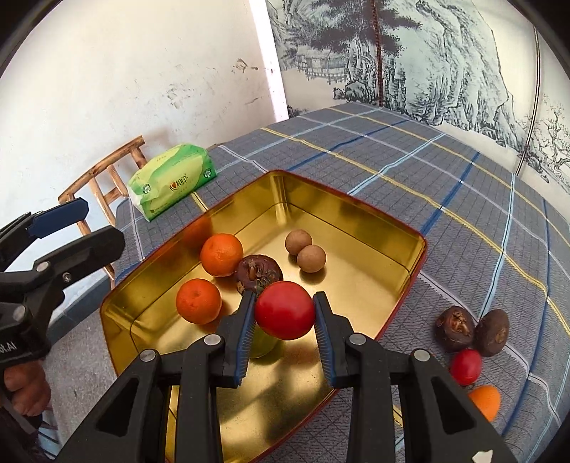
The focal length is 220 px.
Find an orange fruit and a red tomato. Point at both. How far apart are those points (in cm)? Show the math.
Orange fruit: at (198, 299), depth: about 15.8 cm
Red tomato: at (284, 307), depth: about 9.9 cm
Gap across the image: about 6.8 cm
Depth gap = 15.8 - 9.9 = 5.9 cm
Total distance = sqrt(gap across the image^2 + depth gap^2) = sqrt(6.8^2 + 5.9^2) = 9.0 cm
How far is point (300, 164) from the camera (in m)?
0.326
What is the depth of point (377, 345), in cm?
7.0
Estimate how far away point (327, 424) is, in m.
0.111
